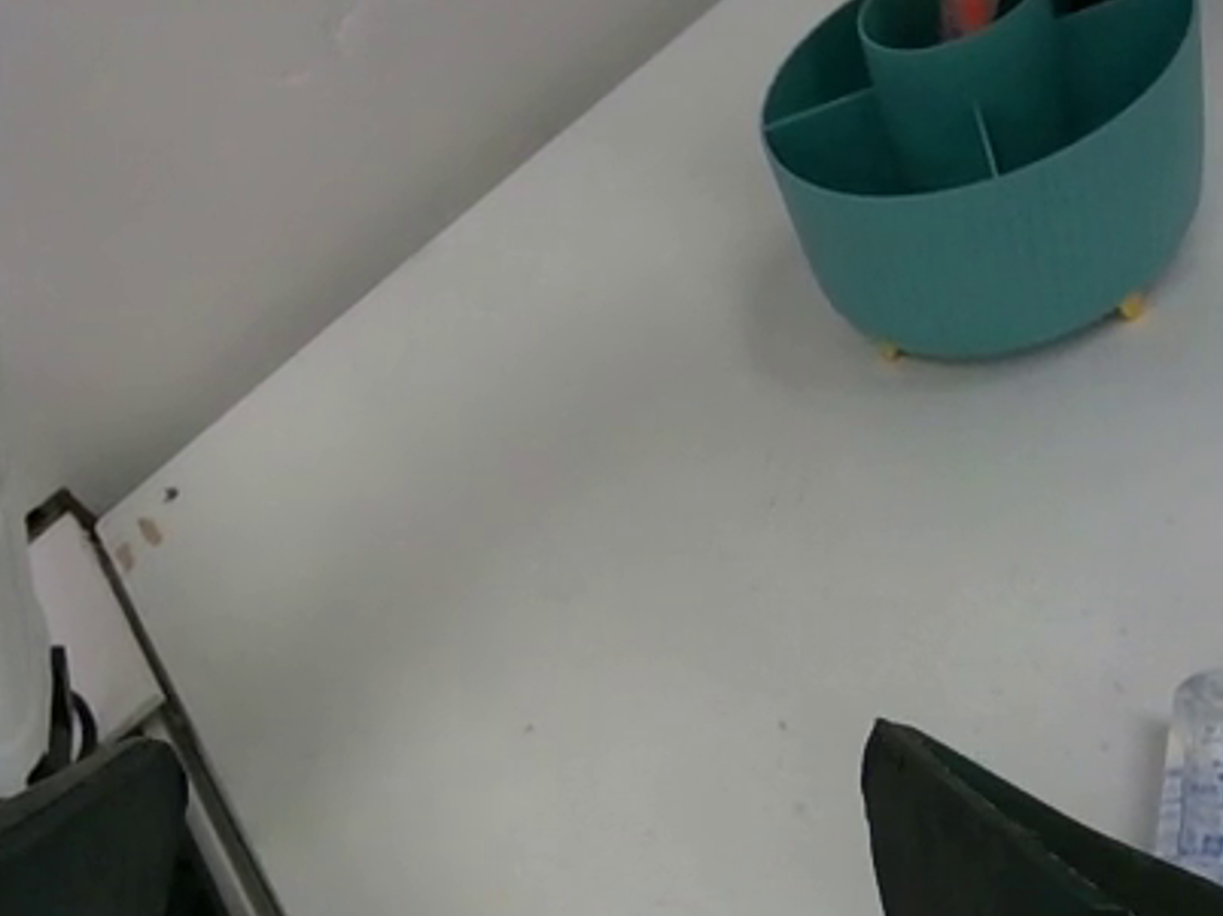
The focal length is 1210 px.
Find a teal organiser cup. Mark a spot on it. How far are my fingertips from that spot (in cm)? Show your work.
Where the fingertips would meet: at (520, 760), depth ≈ 14.9 cm
Teal organiser cup: at (993, 187), depth ≈ 38.4 cm
Ahead = object depth − fingertip depth = 38.4 − 14.9 = 23.5 cm
Right of the fingertips ≈ 14.3 cm
Down from the fingertips ≈ -15.3 cm
Total distance = √(ahead² + right² + down²) = √(23.5² + 14.3² + (-15.3)²) = 31.5 cm
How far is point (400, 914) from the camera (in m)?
0.431
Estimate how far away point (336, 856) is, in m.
0.460
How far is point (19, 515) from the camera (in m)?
0.328
